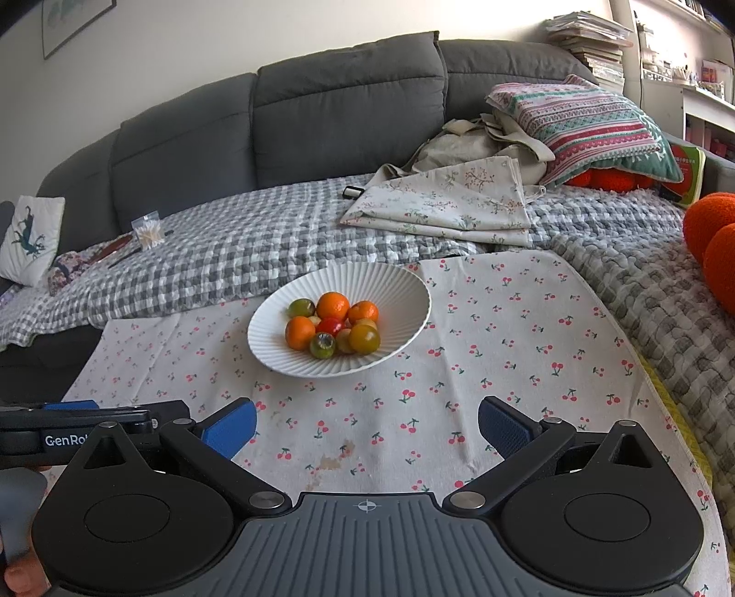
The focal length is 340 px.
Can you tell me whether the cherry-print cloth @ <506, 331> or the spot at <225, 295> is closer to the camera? the cherry-print cloth @ <506, 331>
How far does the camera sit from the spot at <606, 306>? 33.7 cm
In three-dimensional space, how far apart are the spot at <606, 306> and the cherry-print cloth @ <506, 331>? 13.4 cm
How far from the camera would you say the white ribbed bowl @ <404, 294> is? 41.2 cm
